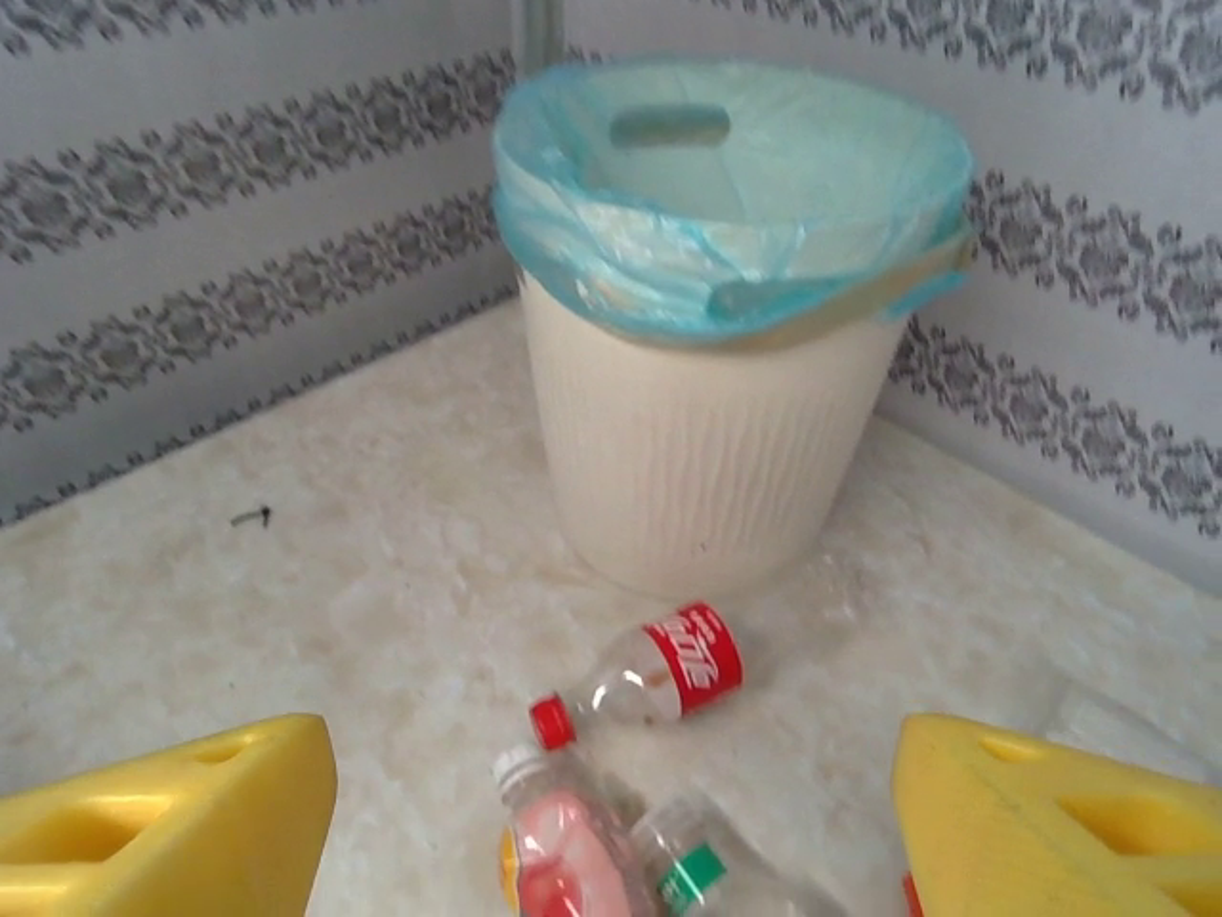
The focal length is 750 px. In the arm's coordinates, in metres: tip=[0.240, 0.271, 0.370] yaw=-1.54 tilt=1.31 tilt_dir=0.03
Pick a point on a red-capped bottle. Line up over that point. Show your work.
Red-capped bottle: pixel (669, 667)
Going straight down, the gripper lands: below the picture
Error right in the picture ~ 0.037 m
Error up in the picture ~ 0.212 m
Picture right, in the arm's axes = (cos(yaw), sin(yaw)) = (cos(-1.54), sin(-1.54)) = (0.031, -1.000)
Picture up, in the arm's axes = (-sin(yaw), cos(yaw)) = (1.000, 0.031)
Move = error right * picture right + error up * picture up = 0.037 * (0.031, -1.000) + 0.212 * (1.000, 0.031) = (0.213, -0.030) m
New position = tip + move = (0.240, 0.271) + (0.213, -0.030) = (0.453, 0.241) m
Distance to move = sqrt(0.213**2 + (-0.030)**2) = 0.215 m
Lined up already (within 0.02 m)? 0.215 >= 0.02, so no
